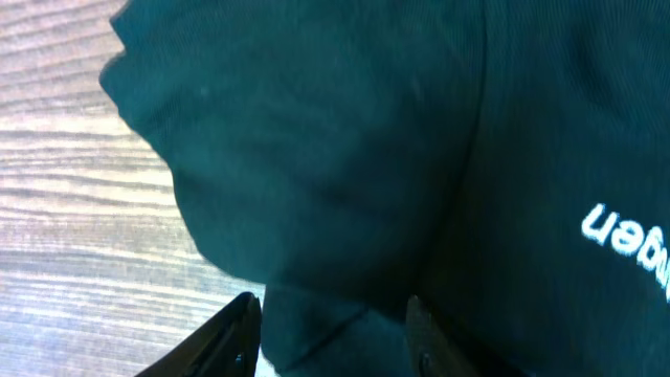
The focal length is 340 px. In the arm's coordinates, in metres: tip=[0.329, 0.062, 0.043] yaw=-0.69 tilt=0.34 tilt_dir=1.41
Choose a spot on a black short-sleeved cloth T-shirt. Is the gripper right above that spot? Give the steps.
Black short-sleeved cloth T-shirt: pixel (412, 146)
Where the gripper would land: (353, 253)
Offset right in the picture: about 0.024 m
Offset up in the picture: about 0.045 m
Picture right, in the arm's axes = (cos(yaw), sin(yaw)) = (cos(-0.69), sin(-0.69)) = (0.771, -0.637)
Picture up, in the arm's axes = (-sin(yaw), cos(yaw)) = (0.637, 0.771)
Move = offset right * picture right + offset up * picture up = 0.024 * (0.771, -0.637) + 0.045 * (0.637, 0.771) = (0.047, 0.019) m
Target = tip + move = (0.329, 0.062) + (0.047, 0.019) = (0.376, 0.081) m
Distance to move = sqrt(0.047^2 + 0.019^2) = 0.051 m
Lined up (within 0.02 m)? 0.051 >= 0.02, so no
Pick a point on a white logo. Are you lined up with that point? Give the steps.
White logo: pixel (631, 242)
Where the gripper would land: (353, 253)
Offset right in the picture: about 0.103 m
Offset up in the picture: about 0.010 m
Picture right, in the arm's axes = (cos(yaw), sin(yaw)) = (cos(-0.69), sin(-0.69)) = (0.771, -0.637)
Picture up, in the arm's axes = (-sin(yaw), cos(yaw)) = (0.637, 0.771)
Move = offset right * picture right + offset up * picture up = 0.103 * (0.771, -0.637) + 0.010 * (0.637, 0.771) = (0.086, -0.058) m
Target = tip + move = (0.329, 0.062) + (0.086, -0.058) = (0.415, 0.004) m
Distance to move = sqrt(0.086^2 + (-0.058)^2) = 0.104 m
Lined up (within 0.02 m)? 0.104 >= 0.02, so no
